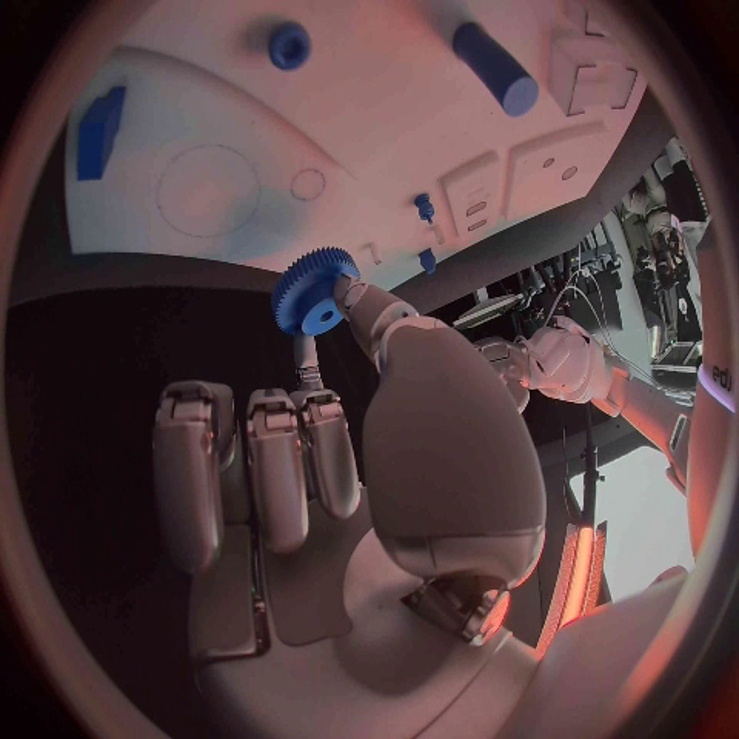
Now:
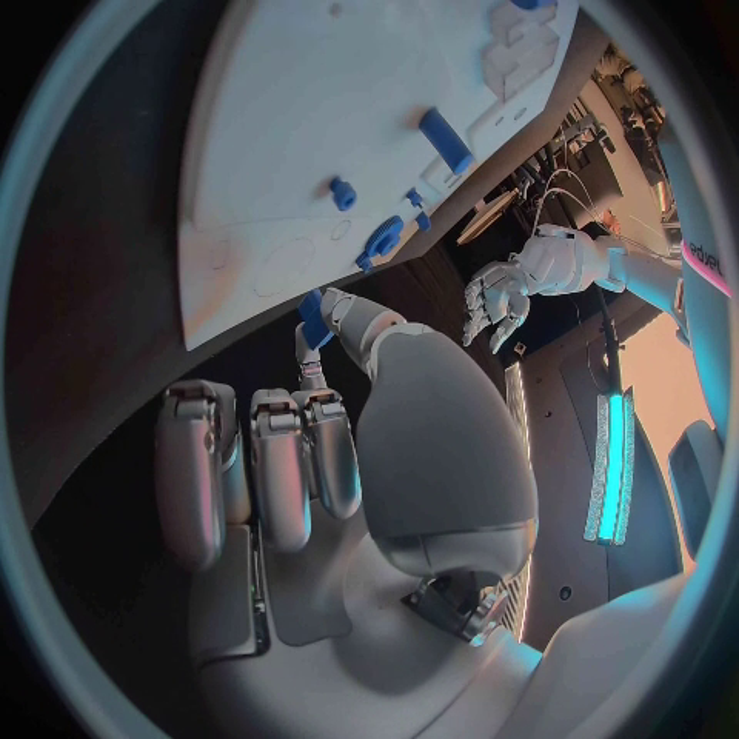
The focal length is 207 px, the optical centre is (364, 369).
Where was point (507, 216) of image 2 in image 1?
[505, 319]
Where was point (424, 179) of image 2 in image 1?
[442, 187]
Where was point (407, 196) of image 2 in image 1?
[415, 201]
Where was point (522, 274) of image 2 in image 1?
[527, 362]
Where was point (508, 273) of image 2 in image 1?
[511, 356]
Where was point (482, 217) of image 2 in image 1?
[482, 310]
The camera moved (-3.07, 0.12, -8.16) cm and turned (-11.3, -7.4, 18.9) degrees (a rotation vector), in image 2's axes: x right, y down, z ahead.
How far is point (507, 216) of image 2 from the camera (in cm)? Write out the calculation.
Match in image 1: (505, 319)
Lens distortion: too large to triangulate
Depth ~ 175.9 cm
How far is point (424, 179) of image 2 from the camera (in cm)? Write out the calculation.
Match in image 1: (442, 187)
Lens distortion: too large to triangulate
Depth ~ 18.4 cm
